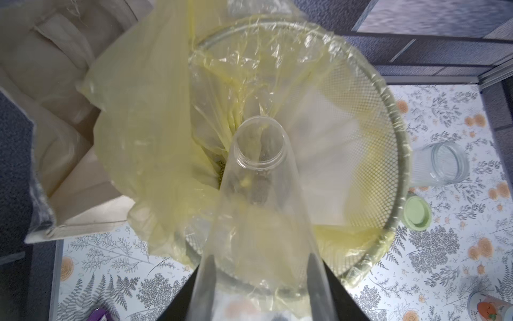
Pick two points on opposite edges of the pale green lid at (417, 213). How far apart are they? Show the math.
Actual span ≈ 7.9 cm
Opposite edges: (414, 230), (421, 197)
Apparent span = √((421 − 414)² + (230 − 197)²) = 34 px
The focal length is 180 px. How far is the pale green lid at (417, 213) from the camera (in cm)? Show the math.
Distance = focal length × actual span / apparent span = 180 × 7.9 / 34 = 41.8 cm
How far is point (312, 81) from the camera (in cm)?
22.0
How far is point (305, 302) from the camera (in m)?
0.076
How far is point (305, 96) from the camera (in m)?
0.240
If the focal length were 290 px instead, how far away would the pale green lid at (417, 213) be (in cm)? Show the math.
Distance = focal length × actual span / apparent span = 290 × 7.9 / 34 = 67.4 cm
